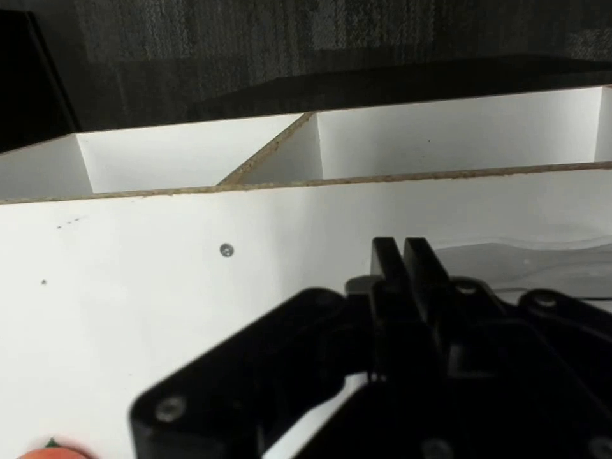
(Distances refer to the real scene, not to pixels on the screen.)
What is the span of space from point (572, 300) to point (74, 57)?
1168 millimetres

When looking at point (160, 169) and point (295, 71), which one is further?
point (295, 71)

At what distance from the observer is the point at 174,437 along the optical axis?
7.8cm

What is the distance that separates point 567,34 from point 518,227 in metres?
0.828

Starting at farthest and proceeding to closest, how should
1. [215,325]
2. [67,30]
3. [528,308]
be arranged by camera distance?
[67,30], [215,325], [528,308]

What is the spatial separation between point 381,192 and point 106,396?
0.737ft

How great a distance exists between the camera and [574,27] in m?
0.857

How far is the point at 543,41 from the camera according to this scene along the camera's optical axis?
873mm

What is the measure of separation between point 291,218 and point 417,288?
0.101 meters

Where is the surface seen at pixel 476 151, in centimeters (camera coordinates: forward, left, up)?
(49.8, -18.3, 8.4)

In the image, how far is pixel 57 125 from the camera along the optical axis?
1.060m

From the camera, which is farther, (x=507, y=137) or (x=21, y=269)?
(x=507, y=137)

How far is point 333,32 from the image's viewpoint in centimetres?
93.4

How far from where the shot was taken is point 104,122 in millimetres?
1097

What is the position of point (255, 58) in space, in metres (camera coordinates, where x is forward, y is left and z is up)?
(0.980, 0.104, 0.356)

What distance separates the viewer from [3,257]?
0.281 meters

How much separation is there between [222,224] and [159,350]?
0.096 m

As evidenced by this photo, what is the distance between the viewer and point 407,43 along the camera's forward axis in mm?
917

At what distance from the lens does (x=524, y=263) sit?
222 millimetres

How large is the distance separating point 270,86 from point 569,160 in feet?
1.534

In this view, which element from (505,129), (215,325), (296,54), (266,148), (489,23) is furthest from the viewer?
(296,54)

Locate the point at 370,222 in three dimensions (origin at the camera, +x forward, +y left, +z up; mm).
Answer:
(233, -32, 3)

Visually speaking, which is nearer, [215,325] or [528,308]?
[528,308]
